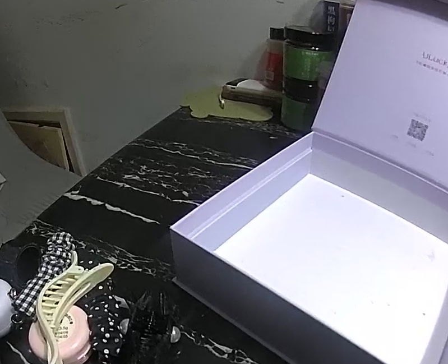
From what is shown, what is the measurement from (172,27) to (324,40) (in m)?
0.348

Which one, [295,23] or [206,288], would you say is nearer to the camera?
[206,288]

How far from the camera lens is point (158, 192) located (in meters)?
0.383

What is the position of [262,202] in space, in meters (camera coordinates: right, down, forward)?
(0.037, 0.020, 0.337)

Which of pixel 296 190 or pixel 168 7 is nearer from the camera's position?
pixel 296 190

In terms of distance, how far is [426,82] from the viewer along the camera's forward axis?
31.8cm

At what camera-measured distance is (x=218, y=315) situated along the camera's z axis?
245 millimetres

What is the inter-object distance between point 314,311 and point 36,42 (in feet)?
3.140

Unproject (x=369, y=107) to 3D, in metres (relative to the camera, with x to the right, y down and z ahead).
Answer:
(0.158, -0.089, 0.351)

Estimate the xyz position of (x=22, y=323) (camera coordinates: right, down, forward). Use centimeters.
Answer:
(-14.8, 9.7, 20.5)

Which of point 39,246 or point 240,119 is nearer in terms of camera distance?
point 39,246

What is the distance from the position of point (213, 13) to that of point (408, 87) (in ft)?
1.365

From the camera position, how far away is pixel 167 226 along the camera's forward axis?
33.2 cm

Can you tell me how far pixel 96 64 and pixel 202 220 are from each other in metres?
0.679

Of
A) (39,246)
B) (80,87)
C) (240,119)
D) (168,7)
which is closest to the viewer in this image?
(39,246)

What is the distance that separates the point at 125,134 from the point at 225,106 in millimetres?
373

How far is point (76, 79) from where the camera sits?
83.4cm

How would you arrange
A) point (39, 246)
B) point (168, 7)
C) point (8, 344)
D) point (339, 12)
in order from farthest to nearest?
1. point (168, 7)
2. point (339, 12)
3. point (39, 246)
4. point (8, 344)

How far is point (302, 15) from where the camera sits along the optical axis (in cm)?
55.0

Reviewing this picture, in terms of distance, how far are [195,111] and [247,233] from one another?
316mm

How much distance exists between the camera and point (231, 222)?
304mm

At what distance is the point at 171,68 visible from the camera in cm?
71.4

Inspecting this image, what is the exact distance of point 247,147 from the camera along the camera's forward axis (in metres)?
0.472
